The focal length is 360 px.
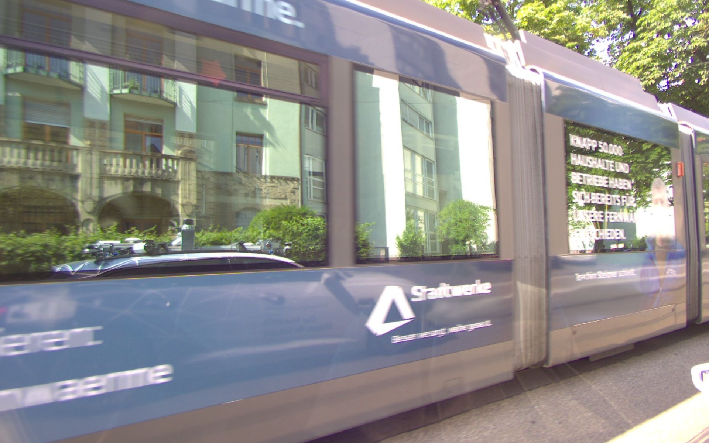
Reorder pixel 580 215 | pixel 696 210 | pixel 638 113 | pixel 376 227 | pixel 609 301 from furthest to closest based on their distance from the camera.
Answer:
pixel 696 210 > pixel 638 113 > pixel 609 301 > pixel 580 215 > pixel 376 227

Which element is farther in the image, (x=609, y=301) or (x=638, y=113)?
(x=638, y=113)

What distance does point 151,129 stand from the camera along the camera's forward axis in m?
3.89

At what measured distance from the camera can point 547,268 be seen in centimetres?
338

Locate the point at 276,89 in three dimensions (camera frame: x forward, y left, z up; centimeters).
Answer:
(206, 46, 74)

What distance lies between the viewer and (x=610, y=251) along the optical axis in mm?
3894

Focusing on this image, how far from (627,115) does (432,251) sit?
3.24m

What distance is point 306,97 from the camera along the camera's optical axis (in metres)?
2.23

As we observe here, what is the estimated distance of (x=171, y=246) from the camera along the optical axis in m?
1.84

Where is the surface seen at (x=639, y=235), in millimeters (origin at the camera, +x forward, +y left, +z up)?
(4317, -3344, -128)

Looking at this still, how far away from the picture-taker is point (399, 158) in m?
3.12

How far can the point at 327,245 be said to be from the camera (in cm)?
449

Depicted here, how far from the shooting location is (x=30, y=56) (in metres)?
1.51

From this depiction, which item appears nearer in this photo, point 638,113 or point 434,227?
point 434,227

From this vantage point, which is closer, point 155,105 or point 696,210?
point 155,105

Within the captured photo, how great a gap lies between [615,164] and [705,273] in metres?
2.90

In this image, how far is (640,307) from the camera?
4194mm

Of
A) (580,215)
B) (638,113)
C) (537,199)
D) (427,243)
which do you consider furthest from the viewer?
(638,113)

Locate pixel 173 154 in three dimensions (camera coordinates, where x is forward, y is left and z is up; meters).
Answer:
(4.02, 2.04, 0.75)

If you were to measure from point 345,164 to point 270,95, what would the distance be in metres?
0.59

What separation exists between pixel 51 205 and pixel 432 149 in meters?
2.35

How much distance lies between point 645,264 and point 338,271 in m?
3.63

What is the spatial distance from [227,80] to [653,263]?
5019mm
